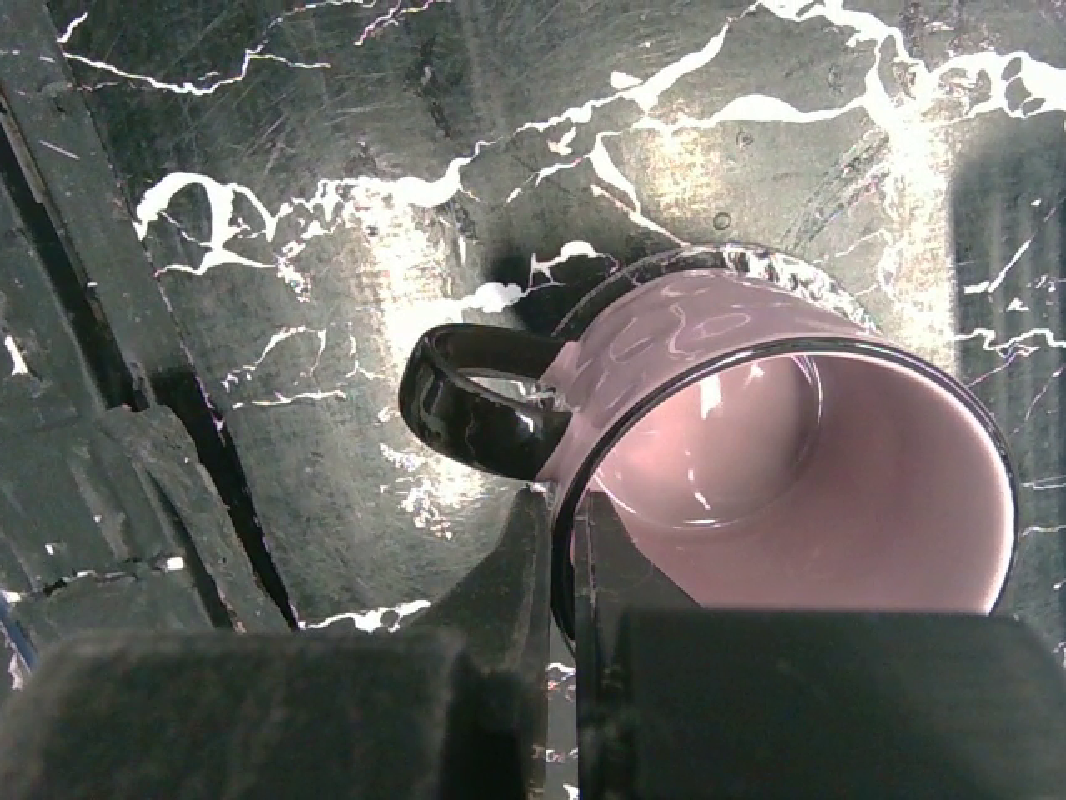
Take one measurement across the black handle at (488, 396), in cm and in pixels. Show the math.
Physical size ≈ 3.4 cm
Edge pixels: (404, 376), (569, 417)
Size in pixels = √((569 - 404)² + (417 - 376)²) = 170 px
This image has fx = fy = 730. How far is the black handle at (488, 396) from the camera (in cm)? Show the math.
Distance = focal length × physical size / size in pixels = 730 × 3.4 / 170 = 14.6 cm
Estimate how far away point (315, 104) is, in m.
0.185
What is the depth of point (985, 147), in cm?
19.7
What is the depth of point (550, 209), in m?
0.197
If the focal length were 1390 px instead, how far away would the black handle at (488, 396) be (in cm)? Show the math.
Distance = focal length × physical size / size in pixels = 1390 × 3.4 / 170 = 27.8 cm
